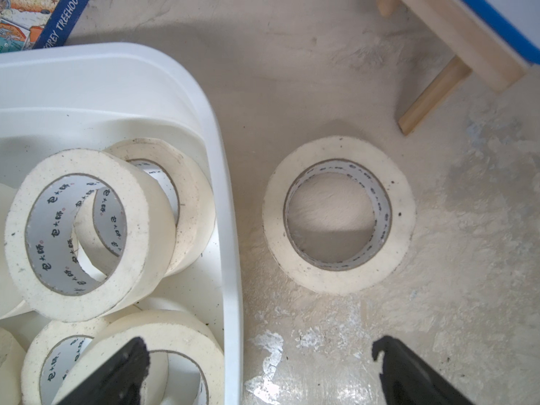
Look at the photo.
To keep clear of the book, which way should the gripper head, left or right, from the camera's view? Right
To slide the book to the nearest side edge of the photo, which way should it move, right or left? Left
Which gripper side, left or right, should face the art tape roll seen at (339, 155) for a sideways push, as the camera sees it? Right
Discarding the one that sits higher in the picture, which of the book or the art tape roll is kept? The art tape roll
